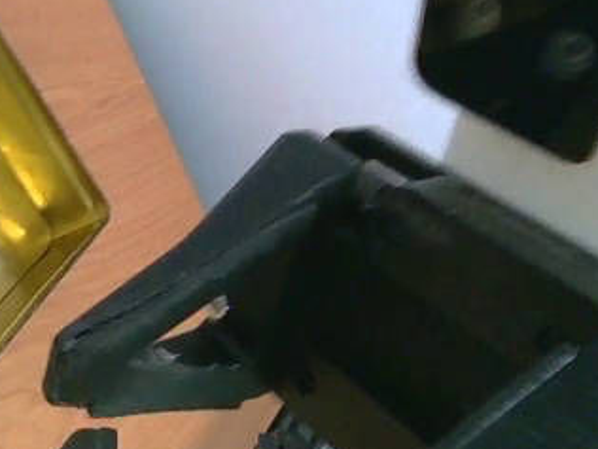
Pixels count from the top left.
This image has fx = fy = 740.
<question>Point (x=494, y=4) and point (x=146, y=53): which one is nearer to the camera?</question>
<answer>Point (x=494, y=4).</answer>
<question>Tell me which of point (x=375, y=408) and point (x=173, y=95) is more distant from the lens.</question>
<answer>Point (x=173, y=95).</answer>
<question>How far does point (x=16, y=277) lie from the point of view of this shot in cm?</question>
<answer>Roughly 43.0cm.</answer>
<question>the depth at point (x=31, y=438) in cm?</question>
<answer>Roughly 40.2cm.</answer>
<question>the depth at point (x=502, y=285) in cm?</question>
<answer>Roughly 15.0cm.</answer>
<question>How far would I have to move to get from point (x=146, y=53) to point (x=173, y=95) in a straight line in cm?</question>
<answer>Roughly 5.1cm.</answer>
